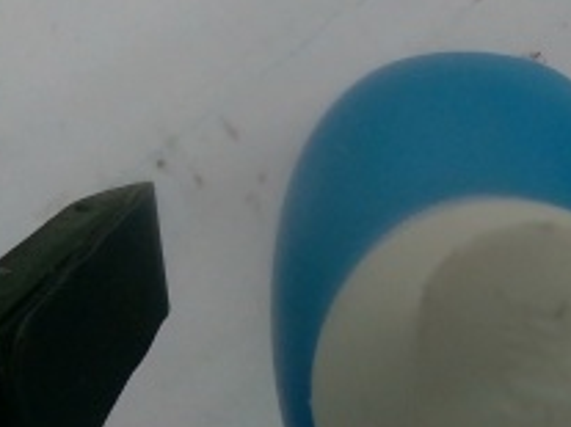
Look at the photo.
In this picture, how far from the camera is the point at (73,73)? 25.3 cm
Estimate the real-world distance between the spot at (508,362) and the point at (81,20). 24.9 cm
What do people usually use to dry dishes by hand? A dish towel.
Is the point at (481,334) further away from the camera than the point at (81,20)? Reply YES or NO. NO
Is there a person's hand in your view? No, there isn't.
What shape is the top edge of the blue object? Rounded, like an arch.
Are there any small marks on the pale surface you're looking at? Yes, there are a few small dark specks on it.
